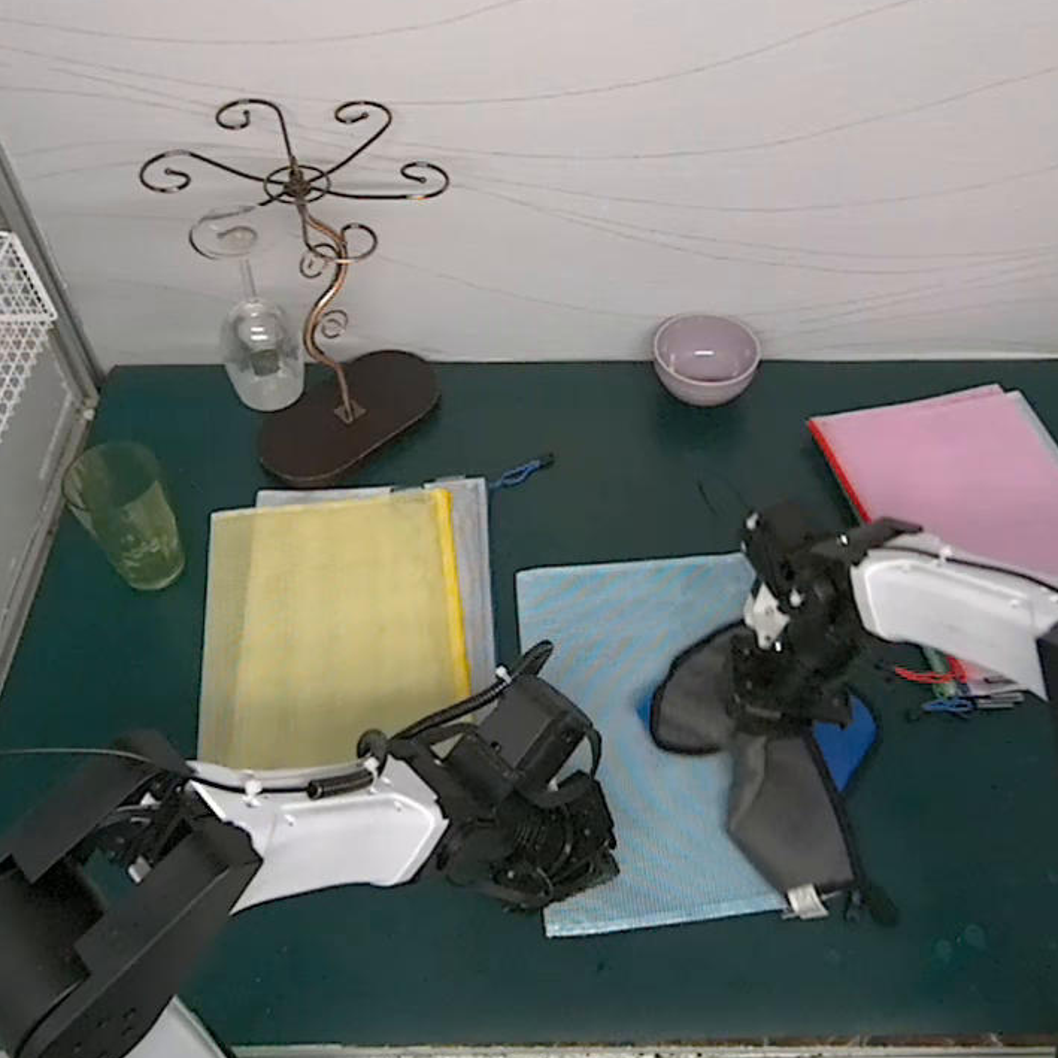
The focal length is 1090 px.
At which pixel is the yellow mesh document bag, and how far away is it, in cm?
(329, 627), 102.3 cm
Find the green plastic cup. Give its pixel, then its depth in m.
(129, 511), 0.966 m
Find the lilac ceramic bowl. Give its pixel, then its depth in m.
(699, 361), 1.214 m
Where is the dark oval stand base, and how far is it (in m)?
(346, 418), 1.182 m
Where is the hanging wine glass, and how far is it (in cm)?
(266, 363), 95.3 cm
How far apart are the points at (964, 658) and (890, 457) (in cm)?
53.8
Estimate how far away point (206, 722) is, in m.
0.96
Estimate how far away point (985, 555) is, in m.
0.67
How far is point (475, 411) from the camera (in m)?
1.23
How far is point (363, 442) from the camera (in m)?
1.16
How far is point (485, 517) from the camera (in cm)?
110.9
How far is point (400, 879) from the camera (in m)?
0.63
